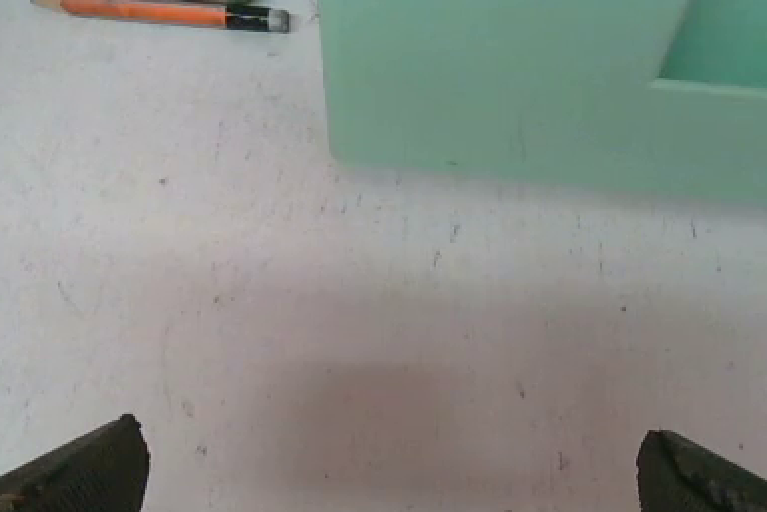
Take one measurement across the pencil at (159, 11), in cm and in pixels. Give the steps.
True span ≈ 8.6 cm
Edges: (32, 2), (290, 21)
Apparent span = √((290 − 32)² + (21 − 2)²) = 259 px
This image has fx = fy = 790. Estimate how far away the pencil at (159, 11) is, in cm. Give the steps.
Distance = focal length × true span ÷ apparent span = 790 × 8.6 ÷ 259 = 26.2 cm
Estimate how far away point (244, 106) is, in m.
0.245
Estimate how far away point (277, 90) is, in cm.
24.8
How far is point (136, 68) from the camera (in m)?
0.250
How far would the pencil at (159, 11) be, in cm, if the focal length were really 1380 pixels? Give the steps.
Distance = focal length × true span ÷ apparent span = 1380 × 8.6 ÷ 259 = 45.8 cm
